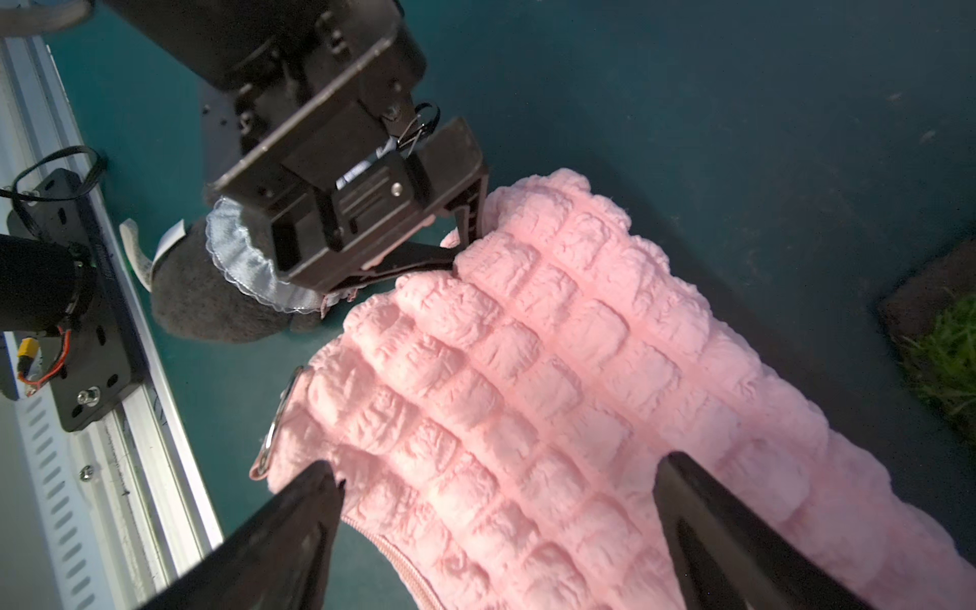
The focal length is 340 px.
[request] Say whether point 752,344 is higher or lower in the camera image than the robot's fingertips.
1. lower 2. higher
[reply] 2
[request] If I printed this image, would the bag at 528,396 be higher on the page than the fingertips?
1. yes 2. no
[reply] 1
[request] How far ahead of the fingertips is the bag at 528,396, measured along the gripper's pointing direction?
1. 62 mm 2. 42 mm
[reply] 2
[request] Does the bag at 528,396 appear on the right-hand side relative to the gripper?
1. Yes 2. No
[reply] 1
